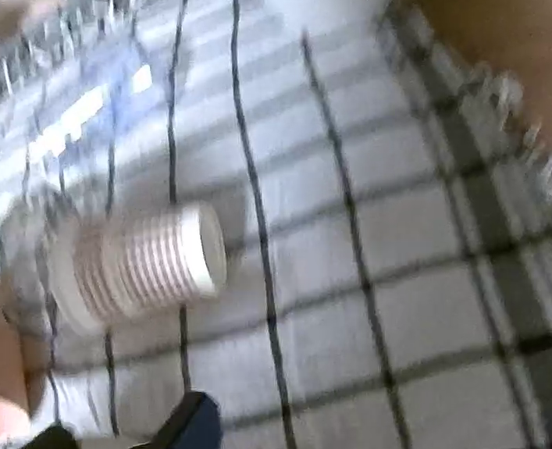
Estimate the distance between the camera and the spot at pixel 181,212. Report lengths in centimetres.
26.7 cm
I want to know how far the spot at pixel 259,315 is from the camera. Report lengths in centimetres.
27.4 cm
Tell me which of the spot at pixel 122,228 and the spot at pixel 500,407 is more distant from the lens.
The spot at pixel 122,228
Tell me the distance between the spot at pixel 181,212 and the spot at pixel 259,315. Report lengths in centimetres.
7.3 cm
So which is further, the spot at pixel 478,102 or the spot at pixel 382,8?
The spot at pixel 382,8
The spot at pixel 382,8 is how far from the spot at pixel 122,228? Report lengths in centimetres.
26.9 cm
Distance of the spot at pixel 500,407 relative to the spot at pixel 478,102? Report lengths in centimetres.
19.0 cm
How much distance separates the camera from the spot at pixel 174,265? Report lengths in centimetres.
25.6 cm
